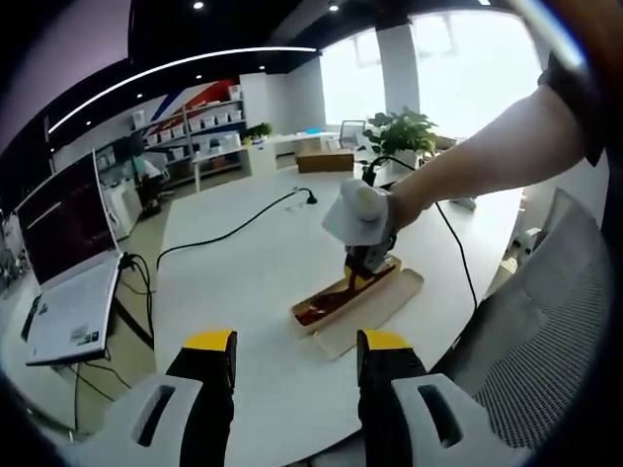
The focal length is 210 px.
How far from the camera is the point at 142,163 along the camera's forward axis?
2703 mm

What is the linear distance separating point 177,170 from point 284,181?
4.738m

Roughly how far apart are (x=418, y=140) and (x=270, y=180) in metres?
0.803

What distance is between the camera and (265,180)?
3.414 feet

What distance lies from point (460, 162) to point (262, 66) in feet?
20.327

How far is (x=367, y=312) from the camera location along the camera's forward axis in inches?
12.83

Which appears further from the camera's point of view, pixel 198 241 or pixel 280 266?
pixel 198 241

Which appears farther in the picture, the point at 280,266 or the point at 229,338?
the point at 280,266

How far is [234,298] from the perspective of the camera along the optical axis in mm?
373

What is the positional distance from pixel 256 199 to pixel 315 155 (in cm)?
43.0

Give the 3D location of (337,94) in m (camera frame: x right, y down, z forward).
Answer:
(0.544, -2.822, 3.535)

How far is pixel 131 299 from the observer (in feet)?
4.602

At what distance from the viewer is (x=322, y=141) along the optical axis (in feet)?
9.947

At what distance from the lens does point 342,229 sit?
0.240 m

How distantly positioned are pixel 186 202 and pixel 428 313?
3.520ft

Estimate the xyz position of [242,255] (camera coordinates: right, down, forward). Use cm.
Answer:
(-17.1, 5.4, 49.5)

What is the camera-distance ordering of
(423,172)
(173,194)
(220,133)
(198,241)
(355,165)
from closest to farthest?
(423,172) → (198,241) → (355,165) → (173,194) → (220,133)

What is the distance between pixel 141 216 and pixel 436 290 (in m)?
4.579

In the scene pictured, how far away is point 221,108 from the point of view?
4239 millimetres

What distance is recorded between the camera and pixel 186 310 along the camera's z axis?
13.46 inches

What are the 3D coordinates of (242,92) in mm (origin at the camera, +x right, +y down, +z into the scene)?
(-1757, -3683, 4302)

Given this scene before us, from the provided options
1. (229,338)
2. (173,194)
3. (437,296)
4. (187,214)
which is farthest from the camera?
(173,194)

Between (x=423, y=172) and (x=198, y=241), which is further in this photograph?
(x=198, y=241)
